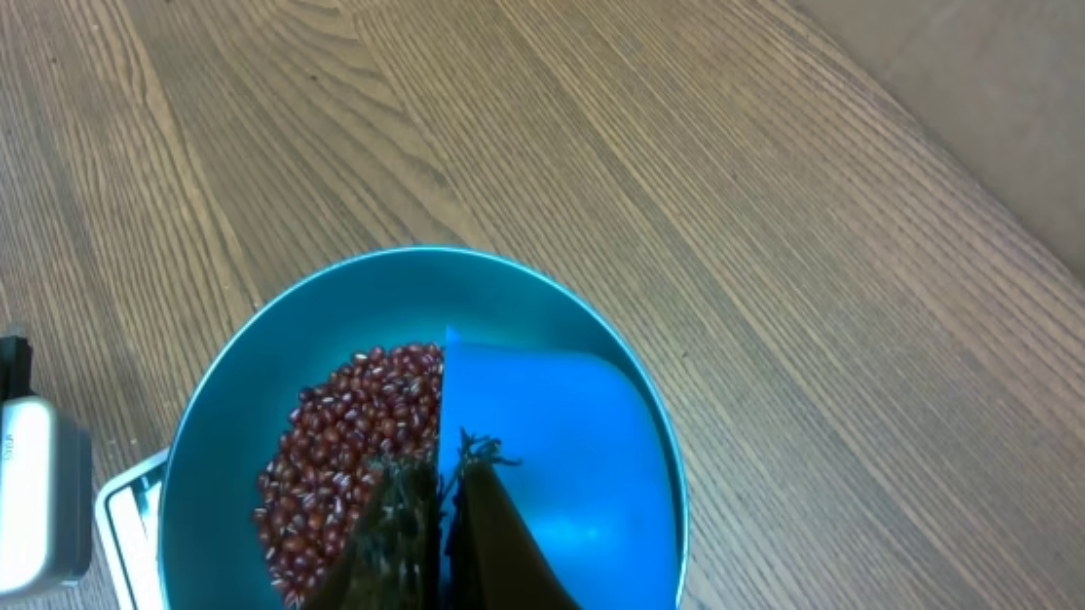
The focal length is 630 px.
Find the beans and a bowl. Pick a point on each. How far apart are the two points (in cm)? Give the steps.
Beans: at (345, 445), depth ≈ 25.1 cm
Bowl: at (219, 464), depth ≈ 22.7 cm
Difference in the image plane ≈ 4.2 cm
Depth difference = 25.1 − 22.7 = 2.4 cm
Straight-line distance = √(difference in the image plane² + depth difference²) = √(4.2² + 2.4²) = 4.8 cm
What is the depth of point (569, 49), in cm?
39.2
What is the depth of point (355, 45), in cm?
40.1
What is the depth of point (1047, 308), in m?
0.316
